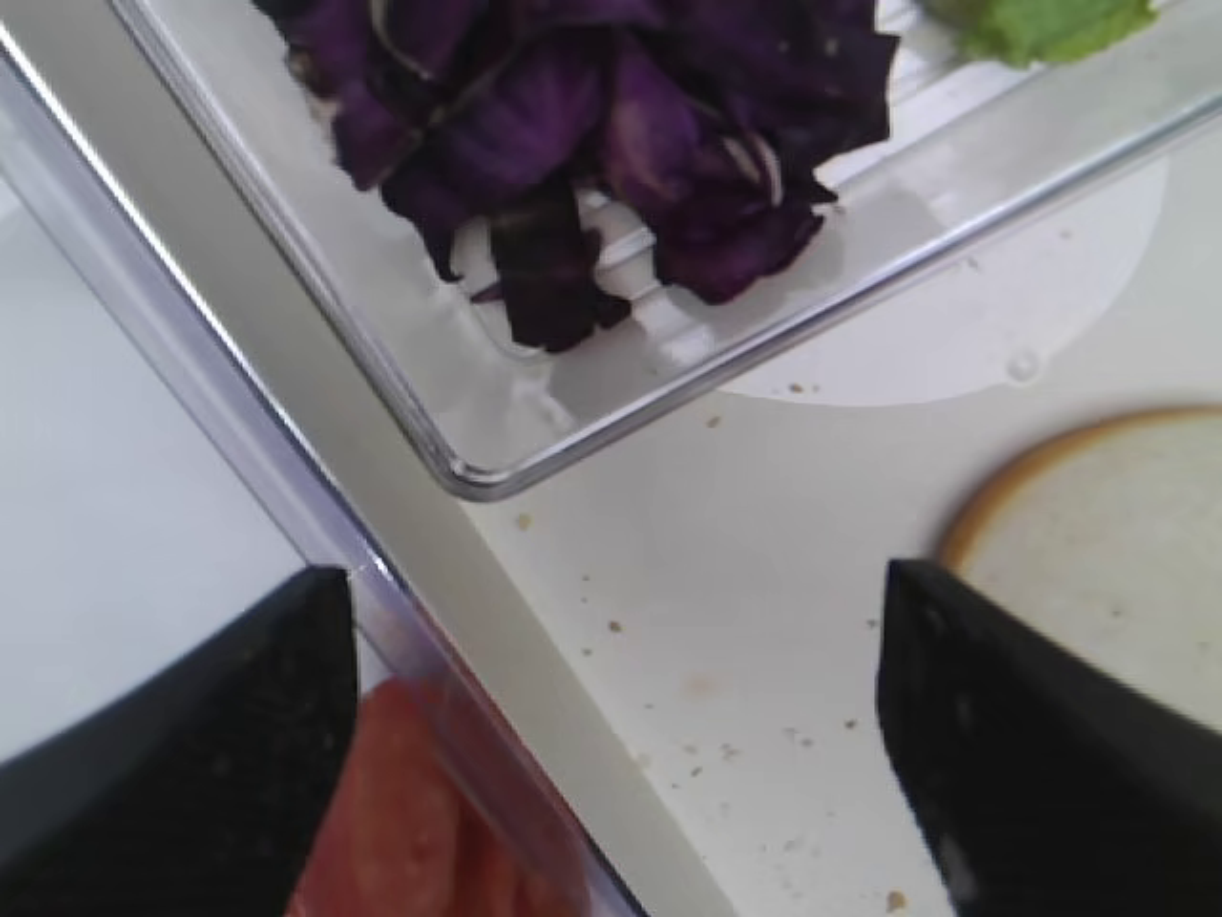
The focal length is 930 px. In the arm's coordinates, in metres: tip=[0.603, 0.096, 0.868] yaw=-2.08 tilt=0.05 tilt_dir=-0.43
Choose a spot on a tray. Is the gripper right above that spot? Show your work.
Tray: at (995, 142)
Going straight down, the gripper lands at: (616, 434)
Offset right in the image ≈ 0.070 m
Offset up in the image ≈ 0.057 m
Image right, in the arm's axes = (cos(yaw), sin(yaw)) = (cos(-2.08), sin(-2.08)) = (-0.487, -0.873)
Image up, in the arm's axes = (-sin(yaw), cos(yaw)) = (0.873, -0.487)
Move = offset right · image right + offset up · image up = 0.070 · (-0.487, -0.873) + 0.057 · (0.873, -0.487) = (0.016, -0.089) m
Target = tip + move = (0.603, 0.096) + (0.016, -0.089) = (0.619, 0.007) m
Length of the move = √(0.016² + (-0.089)²) = 0.090 m
Lined up (within 0.02 m)? 0.090 ≥ 0.02, so no
